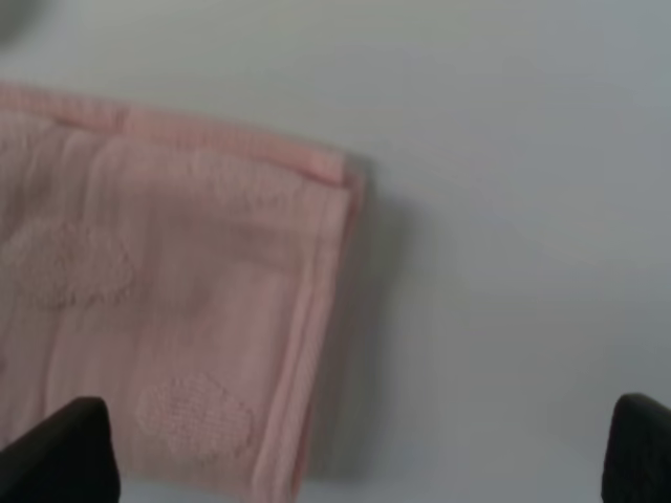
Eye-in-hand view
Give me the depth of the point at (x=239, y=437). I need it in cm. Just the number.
21.5
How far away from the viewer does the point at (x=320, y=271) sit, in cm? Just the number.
22.0
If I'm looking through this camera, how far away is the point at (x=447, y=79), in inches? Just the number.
8.7
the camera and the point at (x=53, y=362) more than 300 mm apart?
no
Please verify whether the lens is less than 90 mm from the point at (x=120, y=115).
no
